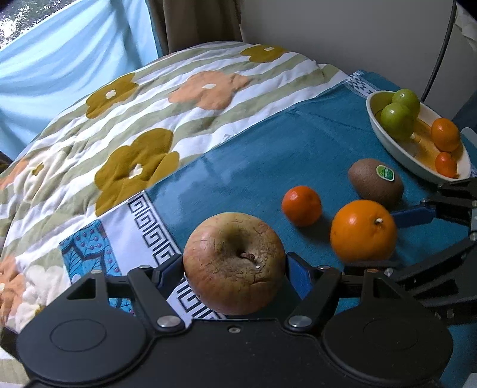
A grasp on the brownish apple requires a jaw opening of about 6.2 centimetres.
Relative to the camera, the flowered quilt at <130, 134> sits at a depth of 59.9 centimetres.
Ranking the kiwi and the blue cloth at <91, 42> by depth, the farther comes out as the blue cloth.
